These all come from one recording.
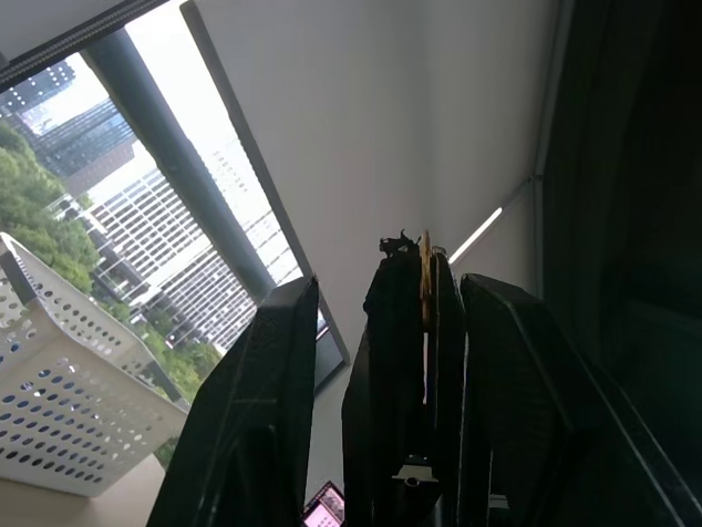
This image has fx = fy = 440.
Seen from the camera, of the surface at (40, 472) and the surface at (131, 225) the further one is the surface at (131, 225).
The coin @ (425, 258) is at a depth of 108 millimetres.
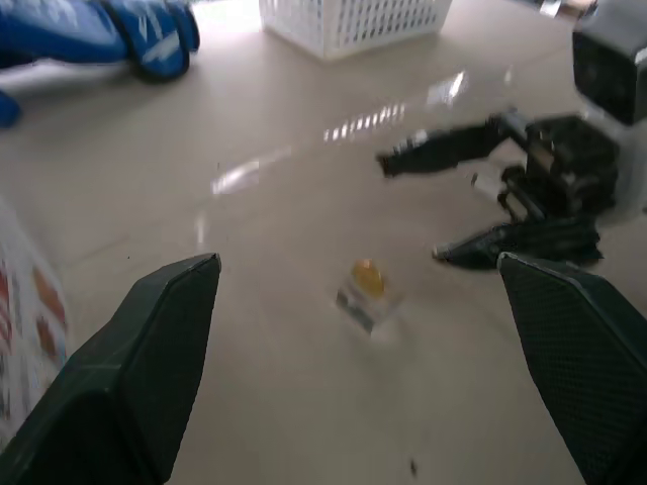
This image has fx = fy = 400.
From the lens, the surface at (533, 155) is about 223 millimetres away.
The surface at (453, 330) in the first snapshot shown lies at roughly 95 millimetres from the camera.
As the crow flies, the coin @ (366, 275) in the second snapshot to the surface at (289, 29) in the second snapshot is 376 millimetres.
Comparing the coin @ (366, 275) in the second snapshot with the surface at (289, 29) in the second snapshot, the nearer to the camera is the coin @ (366, 275) in the second snapshot.
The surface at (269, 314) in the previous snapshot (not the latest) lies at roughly 78 millimetres from the camera.
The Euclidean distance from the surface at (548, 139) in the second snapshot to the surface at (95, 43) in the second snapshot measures 383 millimetres.
